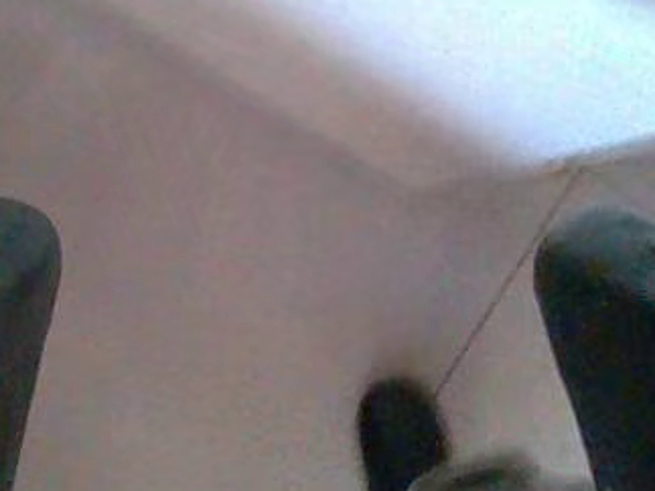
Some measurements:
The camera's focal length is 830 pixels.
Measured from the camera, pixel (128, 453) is 0.619 metres away.
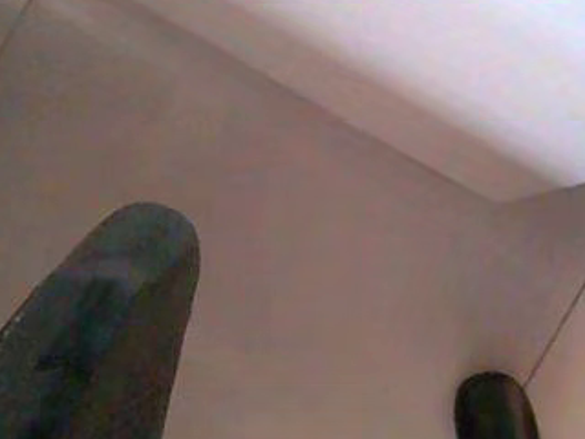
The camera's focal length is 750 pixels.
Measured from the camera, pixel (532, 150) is 0.303 metres away.
